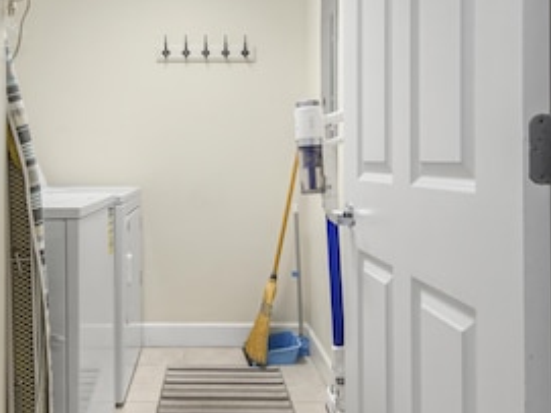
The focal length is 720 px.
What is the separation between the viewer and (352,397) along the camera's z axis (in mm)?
1731

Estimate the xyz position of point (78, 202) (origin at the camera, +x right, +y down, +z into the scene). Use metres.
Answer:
(-0.64, -0.01, 2.31)

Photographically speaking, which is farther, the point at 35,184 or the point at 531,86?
the point at 35,184

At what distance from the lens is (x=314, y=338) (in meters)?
3.80

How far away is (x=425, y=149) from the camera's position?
1.23 meters

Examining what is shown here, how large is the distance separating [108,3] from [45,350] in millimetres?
2447

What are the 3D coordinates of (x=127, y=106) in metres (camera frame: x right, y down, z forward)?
(-0.82, -0.55, 3.91)

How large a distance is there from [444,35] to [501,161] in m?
0.28

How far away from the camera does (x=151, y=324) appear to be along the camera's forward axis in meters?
4.01

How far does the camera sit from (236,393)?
10.7 feet

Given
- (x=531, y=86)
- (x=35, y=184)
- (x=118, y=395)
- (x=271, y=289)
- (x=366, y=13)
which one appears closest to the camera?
(x=531, y=86)

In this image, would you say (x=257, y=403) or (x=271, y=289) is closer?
(x=257, y=403)

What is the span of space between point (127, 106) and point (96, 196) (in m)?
1.33

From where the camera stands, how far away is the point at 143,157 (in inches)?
156

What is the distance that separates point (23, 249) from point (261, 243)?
2.23 metres

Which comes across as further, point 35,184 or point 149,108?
point 149,108

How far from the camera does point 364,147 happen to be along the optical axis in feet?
5.26

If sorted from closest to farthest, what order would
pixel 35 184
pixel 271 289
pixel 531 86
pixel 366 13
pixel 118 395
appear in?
1. pixel 531 86
2. pixel 366 13
3. pixel 35 184
4. pixel 118 395
5. pixel 271 289

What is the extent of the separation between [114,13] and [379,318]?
290cm

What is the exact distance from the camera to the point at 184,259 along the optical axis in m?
4.01

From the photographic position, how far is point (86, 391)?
223 centimetres

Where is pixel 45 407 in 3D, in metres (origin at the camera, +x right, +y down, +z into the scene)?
(-0.62, 0.54, 1.95)

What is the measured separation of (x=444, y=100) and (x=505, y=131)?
0.71 feet
